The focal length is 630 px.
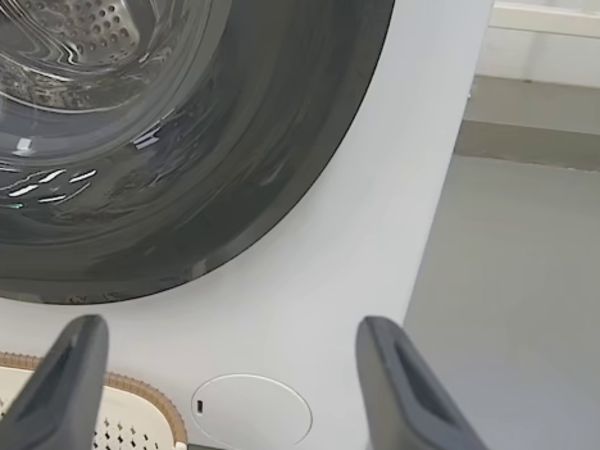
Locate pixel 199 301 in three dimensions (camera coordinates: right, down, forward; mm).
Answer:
(-75, 57, 466)

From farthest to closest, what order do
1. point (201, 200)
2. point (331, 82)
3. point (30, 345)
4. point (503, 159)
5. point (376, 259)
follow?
point (503, 159), point (30, 345), point (376, 259), point (201, 200), point (331, 82)

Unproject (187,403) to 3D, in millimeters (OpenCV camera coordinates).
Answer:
(-96, 153, 533)

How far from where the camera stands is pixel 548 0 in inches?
46.50

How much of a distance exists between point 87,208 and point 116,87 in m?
0.08

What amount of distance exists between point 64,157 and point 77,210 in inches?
1.77

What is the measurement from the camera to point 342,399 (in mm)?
513

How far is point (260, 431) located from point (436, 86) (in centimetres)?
33.2

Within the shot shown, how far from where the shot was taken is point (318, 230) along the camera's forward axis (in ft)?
1.39

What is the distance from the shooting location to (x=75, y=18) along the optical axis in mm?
398

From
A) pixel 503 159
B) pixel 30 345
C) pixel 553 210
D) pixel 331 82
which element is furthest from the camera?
pixel 503 159

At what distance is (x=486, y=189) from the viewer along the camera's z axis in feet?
3.48

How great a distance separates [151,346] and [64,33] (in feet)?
0.81

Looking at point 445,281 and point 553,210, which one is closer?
point 445,281

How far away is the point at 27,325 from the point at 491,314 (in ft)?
1.80

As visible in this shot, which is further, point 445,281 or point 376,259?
point 445,281

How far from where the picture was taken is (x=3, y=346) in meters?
0.51

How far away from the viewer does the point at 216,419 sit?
21.43 inches

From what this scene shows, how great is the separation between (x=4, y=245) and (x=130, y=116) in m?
0.12

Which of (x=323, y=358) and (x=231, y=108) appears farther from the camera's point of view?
(x=323, y=358)

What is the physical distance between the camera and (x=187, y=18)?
0.36m

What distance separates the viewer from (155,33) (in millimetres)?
385

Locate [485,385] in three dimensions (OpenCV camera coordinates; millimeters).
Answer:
(194, 170, 701)
